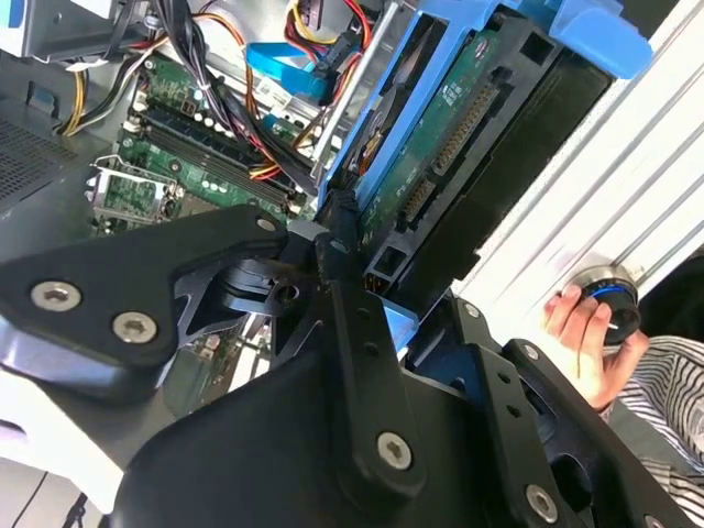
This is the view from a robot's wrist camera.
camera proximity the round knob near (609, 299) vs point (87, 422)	Point (87, 422)
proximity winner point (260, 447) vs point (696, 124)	Point (260, 447)
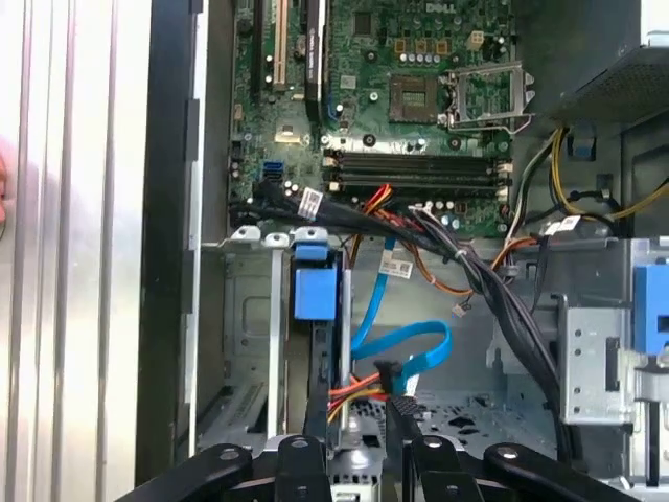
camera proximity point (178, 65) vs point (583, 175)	Point (178, 65)
